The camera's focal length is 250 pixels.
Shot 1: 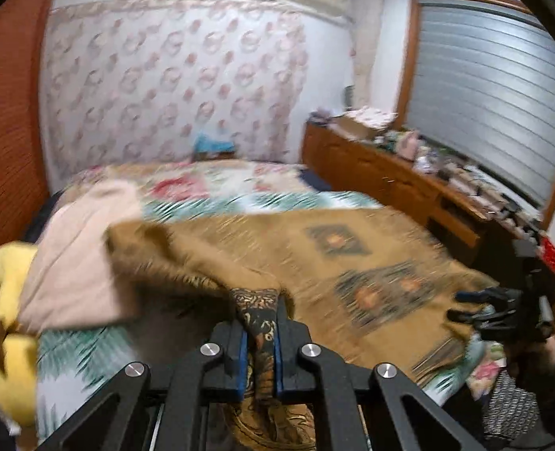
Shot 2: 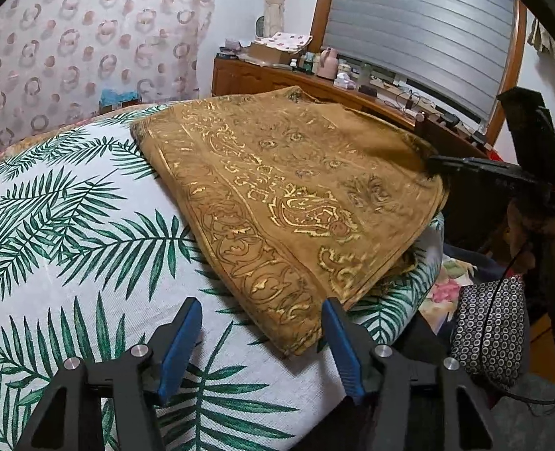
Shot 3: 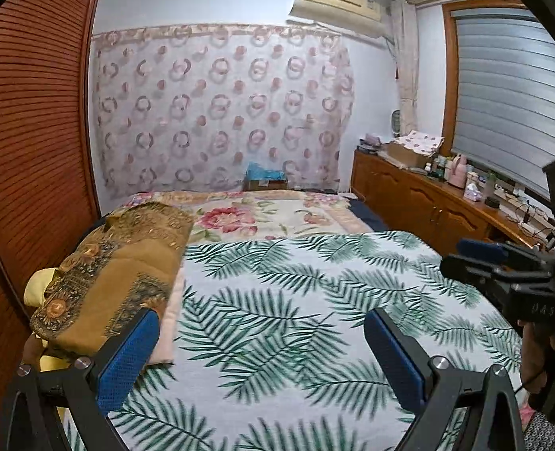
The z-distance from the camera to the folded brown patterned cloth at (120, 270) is 0.26 m.
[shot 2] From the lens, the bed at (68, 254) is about 0.13 m away.
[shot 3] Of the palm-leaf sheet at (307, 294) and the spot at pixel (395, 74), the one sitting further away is the spot at pixel (395, 74).
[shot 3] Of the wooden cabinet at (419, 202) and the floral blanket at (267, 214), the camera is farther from the wooden cabinet.
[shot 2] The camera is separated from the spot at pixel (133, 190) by 0.20 m.
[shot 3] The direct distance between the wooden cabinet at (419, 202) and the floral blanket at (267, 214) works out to 1.09 m.
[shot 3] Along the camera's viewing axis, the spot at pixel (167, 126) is 1.74 m out.
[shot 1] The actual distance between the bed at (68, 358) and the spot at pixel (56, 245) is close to 0.16 m.
